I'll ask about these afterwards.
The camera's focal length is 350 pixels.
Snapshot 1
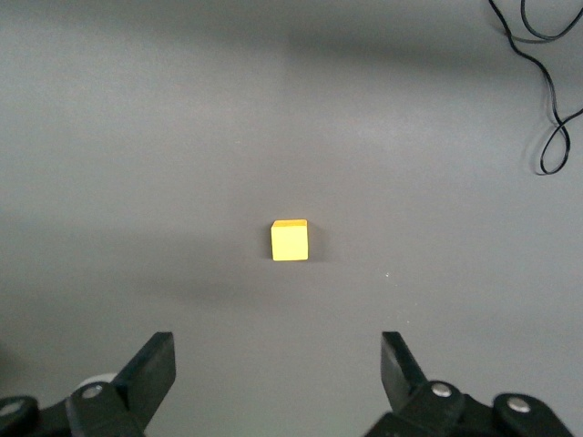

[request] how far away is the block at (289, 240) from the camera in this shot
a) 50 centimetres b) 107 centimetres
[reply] a)
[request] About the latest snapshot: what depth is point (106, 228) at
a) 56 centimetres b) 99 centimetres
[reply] a)
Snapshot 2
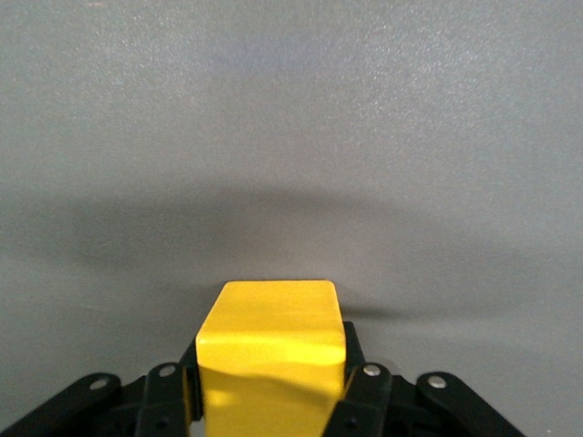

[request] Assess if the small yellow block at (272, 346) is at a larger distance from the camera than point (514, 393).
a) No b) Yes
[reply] a)
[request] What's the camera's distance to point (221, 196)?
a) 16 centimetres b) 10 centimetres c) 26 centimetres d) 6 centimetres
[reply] a)
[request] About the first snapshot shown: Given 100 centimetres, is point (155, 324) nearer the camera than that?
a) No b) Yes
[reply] b)
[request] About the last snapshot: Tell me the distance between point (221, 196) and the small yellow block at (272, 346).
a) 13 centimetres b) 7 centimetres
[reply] b)
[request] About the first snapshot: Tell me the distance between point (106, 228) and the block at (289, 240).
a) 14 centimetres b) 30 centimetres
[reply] b)
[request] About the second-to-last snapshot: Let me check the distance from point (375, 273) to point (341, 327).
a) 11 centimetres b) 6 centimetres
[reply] a)
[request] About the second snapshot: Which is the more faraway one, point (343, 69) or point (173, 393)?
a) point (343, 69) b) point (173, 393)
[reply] a)
